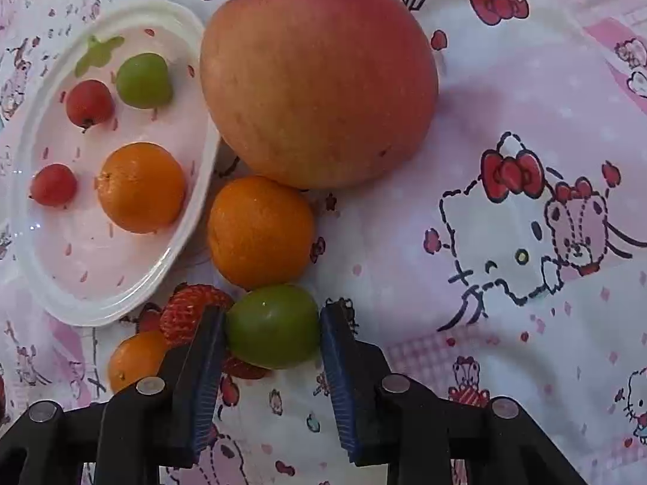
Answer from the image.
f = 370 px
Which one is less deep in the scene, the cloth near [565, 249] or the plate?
cloth

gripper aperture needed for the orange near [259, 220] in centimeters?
4.0

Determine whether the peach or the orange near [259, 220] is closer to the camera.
peach

